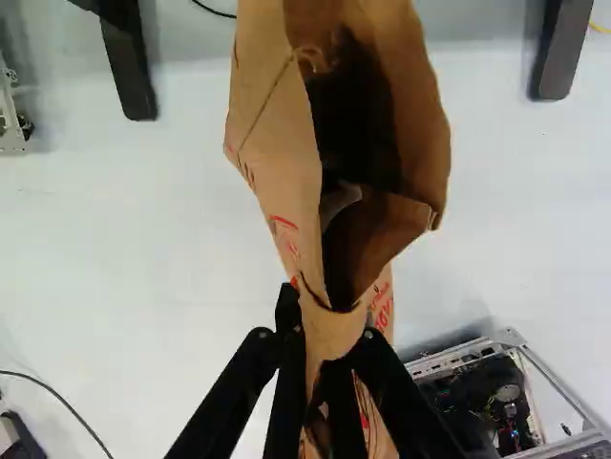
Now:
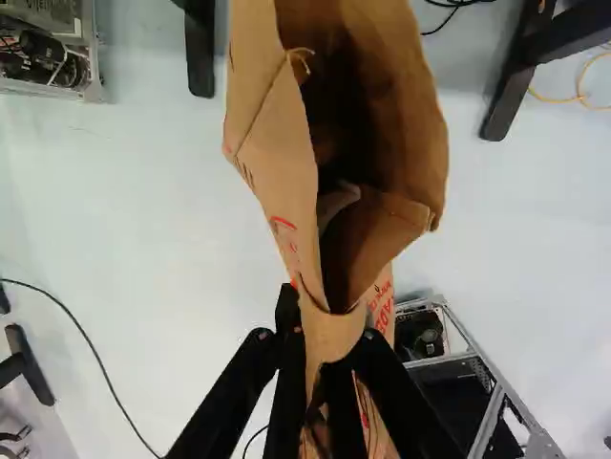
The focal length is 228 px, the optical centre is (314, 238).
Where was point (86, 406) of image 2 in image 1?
out of view
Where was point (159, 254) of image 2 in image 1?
[135, 322]
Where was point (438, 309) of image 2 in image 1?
[513, 352]
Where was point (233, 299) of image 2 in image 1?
hidden
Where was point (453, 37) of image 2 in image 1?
out of view
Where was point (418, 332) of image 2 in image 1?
[491, 390]
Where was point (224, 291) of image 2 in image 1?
[220, 356]
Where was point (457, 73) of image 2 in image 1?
[482, 15]
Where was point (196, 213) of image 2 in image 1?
[166, 267]
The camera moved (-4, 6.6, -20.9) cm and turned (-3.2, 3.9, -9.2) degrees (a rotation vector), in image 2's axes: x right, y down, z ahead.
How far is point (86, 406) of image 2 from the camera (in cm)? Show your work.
In image 1: out of view, so can't triangulate
Depth ≈ 127.7 cm
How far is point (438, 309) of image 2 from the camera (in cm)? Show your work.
In image 1: (513, 352)
Lens distortion: small
With the camera's turn undone = (513, 352) rotated by (3.2, -3.9, 9.2) degrees = (464, 358)
Shift in y = 358 - 309 = 49 px
Pixels from centre = 358 - 238 = 120 px
Depth = (focal length · move down - pixels from centre · move ahead) / shift = (228 · 6.6 - 120 · (-20.9)) / 49 = (1504.8 - (-2508)) / 49 = 4012.8 / 49 = 81.9 cm
